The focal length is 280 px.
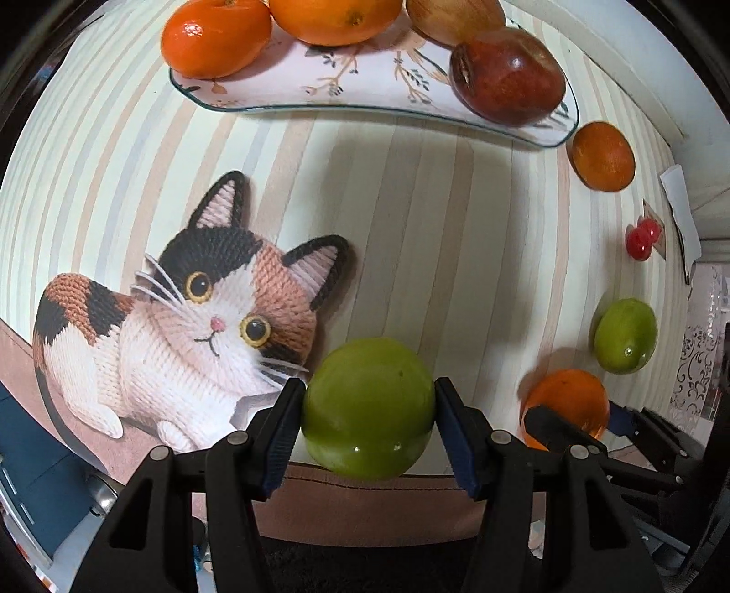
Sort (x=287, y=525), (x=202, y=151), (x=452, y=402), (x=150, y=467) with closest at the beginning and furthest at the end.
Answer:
(x=150, y=467) → (x=452, y=402) → (x=202, y=151) → (x=287, y=525)

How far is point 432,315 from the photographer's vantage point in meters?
0.14

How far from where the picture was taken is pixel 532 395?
147mm

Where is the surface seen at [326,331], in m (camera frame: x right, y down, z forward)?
(-0.020, 0.011, 0.136)

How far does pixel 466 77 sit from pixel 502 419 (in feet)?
0.67

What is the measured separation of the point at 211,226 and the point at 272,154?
0.05 meters

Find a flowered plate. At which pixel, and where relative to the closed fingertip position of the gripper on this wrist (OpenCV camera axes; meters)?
(365,86), offset (-0.001, -0.160, -0.010)

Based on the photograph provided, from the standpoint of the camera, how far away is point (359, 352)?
10.1cm

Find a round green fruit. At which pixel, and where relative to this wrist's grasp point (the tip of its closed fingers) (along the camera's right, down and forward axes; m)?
(368, 429), offset (0.001, 0.005, -0.044)

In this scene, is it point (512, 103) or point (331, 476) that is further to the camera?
point (331, 476)

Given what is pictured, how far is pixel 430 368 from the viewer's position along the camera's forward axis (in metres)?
0.14

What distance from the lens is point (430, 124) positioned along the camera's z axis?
0.14 metres

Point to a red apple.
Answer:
(507, 84)

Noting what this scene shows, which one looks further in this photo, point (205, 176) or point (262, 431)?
point (205, 176)

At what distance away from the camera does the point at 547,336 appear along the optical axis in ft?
0.51

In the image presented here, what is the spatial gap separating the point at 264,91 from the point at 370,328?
142 millimetres

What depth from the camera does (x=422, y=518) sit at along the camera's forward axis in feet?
0.50

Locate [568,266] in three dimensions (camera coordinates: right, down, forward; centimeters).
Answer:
(13.8, -3.0, 15.4)

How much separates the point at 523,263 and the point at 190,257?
188 millimetres

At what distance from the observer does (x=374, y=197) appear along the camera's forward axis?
13.4 centimetres
